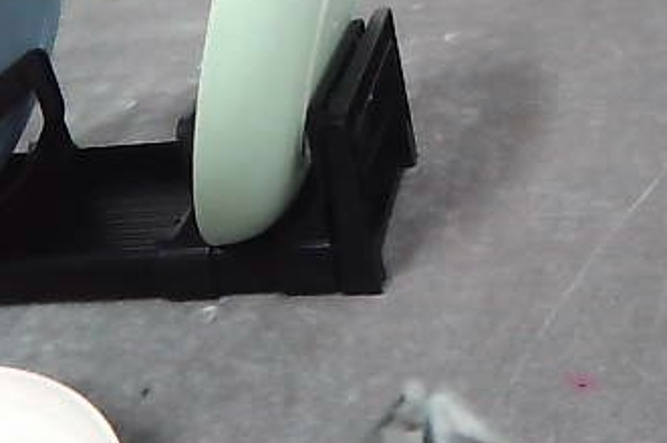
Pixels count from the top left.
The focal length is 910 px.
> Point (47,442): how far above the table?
1.7 cm.
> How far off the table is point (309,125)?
7.5 cm.
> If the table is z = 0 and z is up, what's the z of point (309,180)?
4.7 cm.
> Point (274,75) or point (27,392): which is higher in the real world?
Point (274,75).
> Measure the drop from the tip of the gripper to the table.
12.1 cm.
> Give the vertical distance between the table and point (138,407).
0.0 cm.
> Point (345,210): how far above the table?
3.7 cm.
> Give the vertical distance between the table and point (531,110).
0.0 cm.
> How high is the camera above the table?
21.6 cm.
